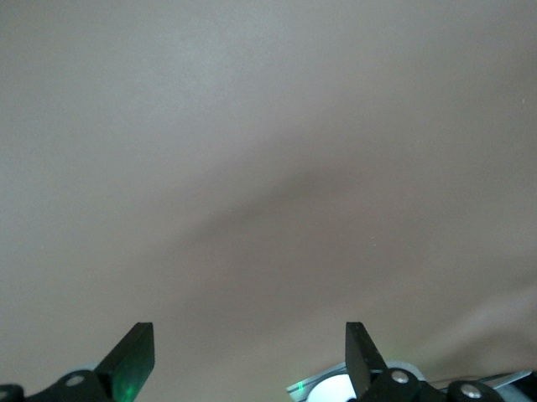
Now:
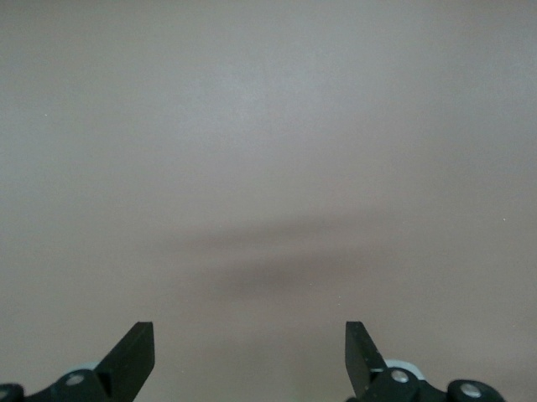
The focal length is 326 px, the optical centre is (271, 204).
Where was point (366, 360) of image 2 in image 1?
on the gripper
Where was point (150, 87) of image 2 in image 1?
[96, 87]
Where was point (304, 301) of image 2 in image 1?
[339, 254]
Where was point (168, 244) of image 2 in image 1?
[183, 246]
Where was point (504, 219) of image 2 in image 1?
[524, 100]
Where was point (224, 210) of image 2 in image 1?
[227, 192]
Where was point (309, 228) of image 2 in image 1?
[321, 180]
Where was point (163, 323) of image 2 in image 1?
[208, 321]
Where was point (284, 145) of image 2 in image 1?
[267, 101]
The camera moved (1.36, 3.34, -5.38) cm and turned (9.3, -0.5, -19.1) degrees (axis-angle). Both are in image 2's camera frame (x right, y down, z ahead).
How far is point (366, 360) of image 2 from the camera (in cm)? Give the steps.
Same point in image 1: it moves with the camera, so can't triangulate
Depth ≈ 11.6 cm
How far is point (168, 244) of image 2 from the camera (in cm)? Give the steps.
Same point in image 1: (183, 246)
Lens distortion: small
Without the rotation = (183, 246) rotated by (-9.3, 0.5, 19.1) degrees = (166, 268)
Parallax in y = 268 - 244 = 24 px
Pixels from centre = 268 - 204 = 64 px
Depth = (focal length × move down - pixels from centre × move ahead) / parallax = (326 × 3.34 - 64 × (-5.38)) / 24 = (1088.84 - (-344.32)) / 24 = 1433.16 / 24 = 59.7 cm
